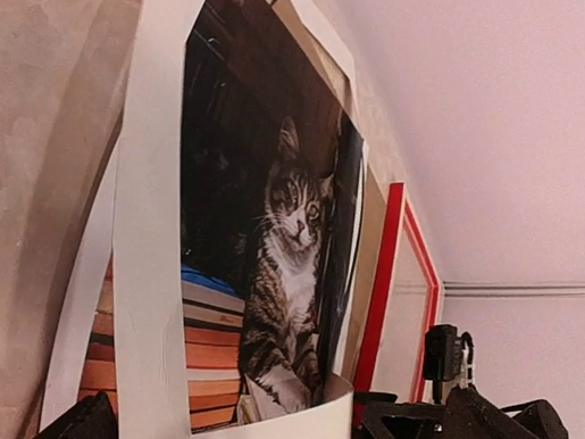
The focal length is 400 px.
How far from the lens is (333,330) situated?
36.6 centimetres

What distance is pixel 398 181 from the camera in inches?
23.29

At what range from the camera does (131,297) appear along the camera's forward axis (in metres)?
0.176

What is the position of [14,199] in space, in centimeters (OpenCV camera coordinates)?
(-10.9, -0.8, 13.1)

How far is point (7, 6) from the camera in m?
0.122

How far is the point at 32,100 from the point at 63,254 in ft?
0.218

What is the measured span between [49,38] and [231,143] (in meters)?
0.129

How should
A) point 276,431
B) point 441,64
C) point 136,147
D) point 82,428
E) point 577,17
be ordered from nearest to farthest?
point 82,428 < point 136,147 < point 276,431 < point 577,17 < point 441,64

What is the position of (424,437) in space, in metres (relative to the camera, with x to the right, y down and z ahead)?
(0.110, 0.177, 0.284)

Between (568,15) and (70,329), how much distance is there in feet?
1.784

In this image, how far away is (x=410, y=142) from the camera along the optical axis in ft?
2.009

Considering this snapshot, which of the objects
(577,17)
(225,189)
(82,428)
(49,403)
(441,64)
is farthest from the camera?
(441,64)

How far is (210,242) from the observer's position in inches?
8.96

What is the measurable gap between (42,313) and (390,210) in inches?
17.71

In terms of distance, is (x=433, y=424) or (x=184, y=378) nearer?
(x=184, y=378)

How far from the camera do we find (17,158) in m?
0.133

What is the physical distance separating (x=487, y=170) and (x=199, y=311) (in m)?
0.563

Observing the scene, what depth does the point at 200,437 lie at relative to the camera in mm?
209

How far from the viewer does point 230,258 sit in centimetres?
24.2

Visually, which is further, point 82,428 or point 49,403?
point 49,403

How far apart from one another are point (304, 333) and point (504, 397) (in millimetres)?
749

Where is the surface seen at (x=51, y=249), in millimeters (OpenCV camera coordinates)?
(-98, 12, 144)

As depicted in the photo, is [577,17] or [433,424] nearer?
[433,424]
